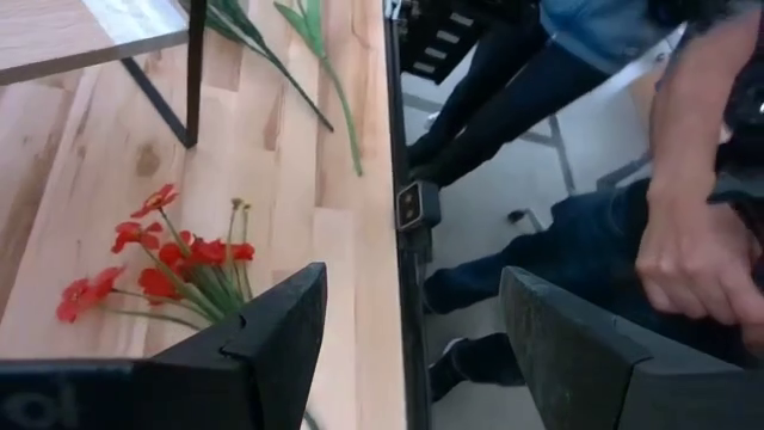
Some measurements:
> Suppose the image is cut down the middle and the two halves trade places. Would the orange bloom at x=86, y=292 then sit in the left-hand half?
No
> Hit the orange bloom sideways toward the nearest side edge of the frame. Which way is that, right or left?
Left
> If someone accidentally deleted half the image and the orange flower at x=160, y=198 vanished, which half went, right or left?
Left
